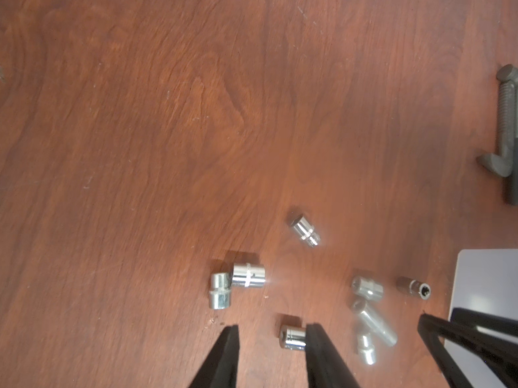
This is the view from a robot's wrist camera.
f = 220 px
lateral/vertical alignment correction for the grey hammer at pixel (509, 132)
In centimetres, please. Just the number. Use signs: + is left and up. -> [-30.0, +3.7]
how much do i slide the jaws over and up or down so they're lined up on the short socket at pixel (293, 338)
In centimetres, please. Just the number. Use signs: + is left and up. -> [-1.5, -8.4]
What forward distance along the gripper's axis separates the fingertips from the short socket at pixel (293, 338)? In centimetres, please. Just the number. -> 5.3
Is the gripper going to be short of the grey hammer at pixel (509, 132) even after moving 11 cm in the direction it points? -> Yes.
